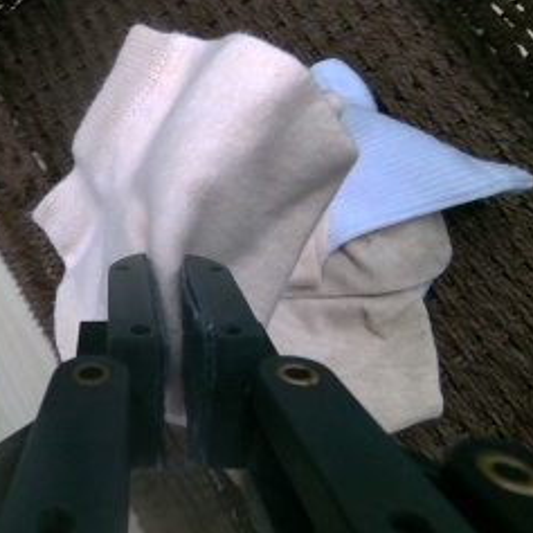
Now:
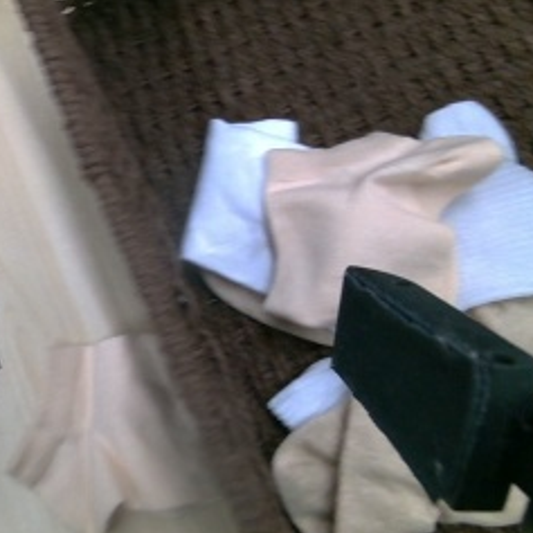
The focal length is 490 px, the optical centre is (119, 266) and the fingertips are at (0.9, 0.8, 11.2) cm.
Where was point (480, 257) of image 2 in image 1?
[345, 198]
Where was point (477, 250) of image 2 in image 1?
[343, 192]
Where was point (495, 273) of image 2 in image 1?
[358, 210]
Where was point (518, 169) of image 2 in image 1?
[370, 115]
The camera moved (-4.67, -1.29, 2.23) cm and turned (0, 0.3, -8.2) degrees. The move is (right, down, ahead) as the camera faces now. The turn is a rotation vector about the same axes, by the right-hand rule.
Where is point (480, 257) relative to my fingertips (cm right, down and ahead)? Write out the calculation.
Same point in image 1: (345, 198)
Lens distortion: small
Without the rotation = (345, 198) rotated by (0, -0.3, 8.2) degrees = (349, 231)
Parallax in x = 349 − 480 = -131 px
Pixels from centre = 349 − 119 = 230 px
Depth = (focal length × move right − pixels from centre × move ahead) / parallax = (490 × (-4.67) − 230 × 2.23) / (-131) = (-2288.3 − 512.9) / (-131) = -2801.2 / (-131) = 21.4 cm
Right of the camera = (x − centre x) × depth / focal length = (480 − 119) × 21.4 / 490 = 15.8 cm
Down from the camera = (y − centre y) × depth / focal length = (257 − 266) × 21.4 / 490 = -0.4 cm
From the fingertips = (right, down, depth) − fingertips = (15.8, -0.4, 21.4) − (0.9, 0.8, 11.2) = (14.9, -1.2, 10.2) cm
If I closed now, would that point be between the fingertips? no
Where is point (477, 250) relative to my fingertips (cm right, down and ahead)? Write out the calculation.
Same point in image 1: (343, 192)
Lens distortion: small
Without the rotation = (343, 192) rotated by (0, -0.3, 8.2) degrees = (348, 225)
Parallax in x = 348 − 477 = -129 px
Pixels from centre = 348 − 119 = 229 px
Depth = (focal length × move right − pixels from centre × move ahead) / parallax = (490 × (-4.67) − 229 × 2.23) / (-129) = (-2288.3 − 510.67) / (-129) = -2798.97 / (-129) = 21.7 cm
Right of the camera ≈ 16.1 cm
Down from the camera ≈ -0.7 cm
From the fingertips = (right, down, depth) − fingertips = (16.1, -0.7, 21.7) − (0.9, 0.8, 11.2) = (15.2, -1.5, 10.5) cm
If I closed now, would that point be between the fingertips? no
